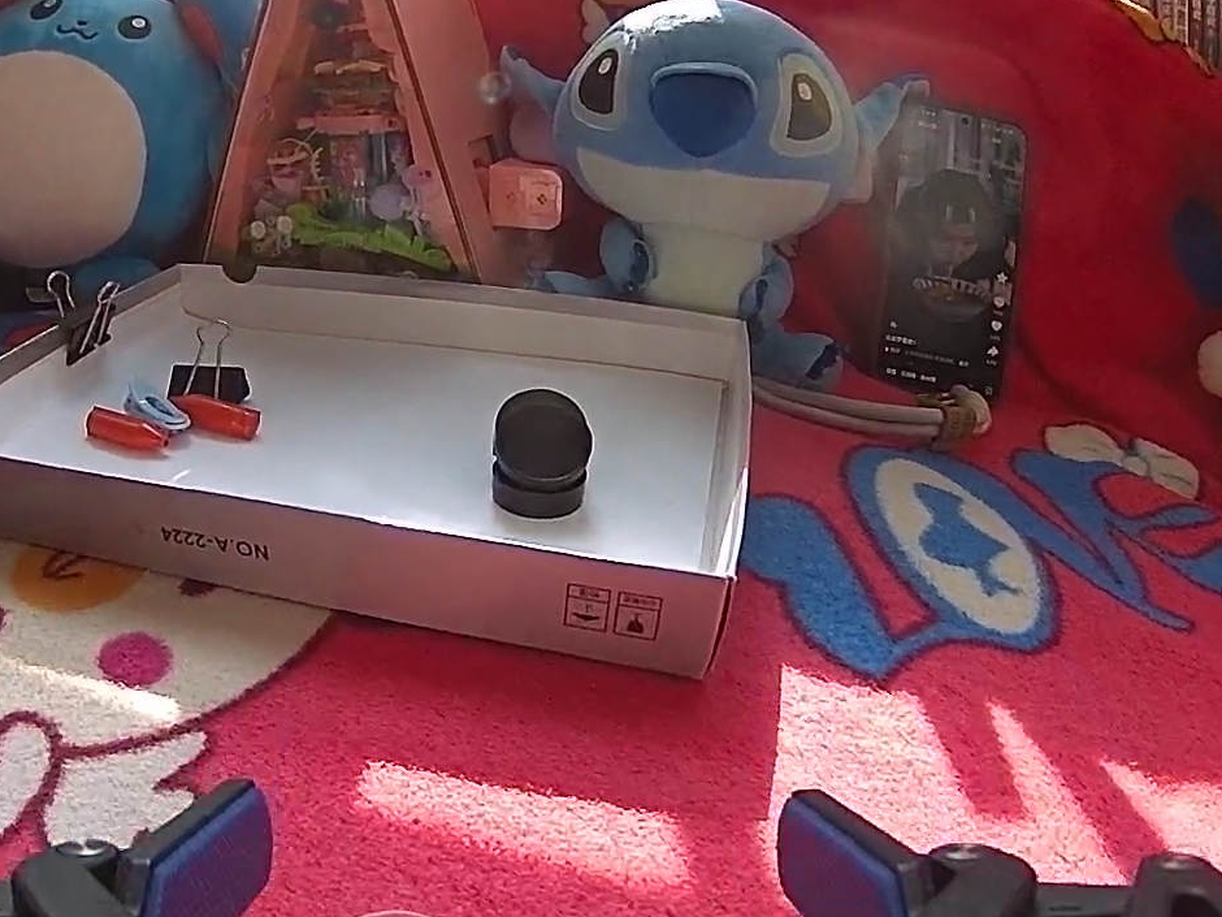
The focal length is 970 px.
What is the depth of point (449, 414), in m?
0.41
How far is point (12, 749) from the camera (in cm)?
22.7
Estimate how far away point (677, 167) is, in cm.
41.2
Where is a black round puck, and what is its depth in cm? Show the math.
Position in the image: (541, 428)
Endpoints: (542, 389), (542, 518)
Span in the image = 518 - 389 = 129 px
True span ≈ 4.8 cm
Depth = focal length × true span / span in the image = 970 × 4.8 / 129 = 36.1 cm
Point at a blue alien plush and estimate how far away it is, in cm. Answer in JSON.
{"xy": [707, 124], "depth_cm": 39.8}
